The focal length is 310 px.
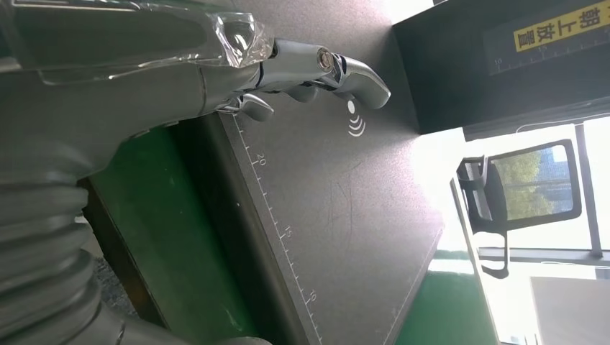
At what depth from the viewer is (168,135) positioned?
0.648 ft
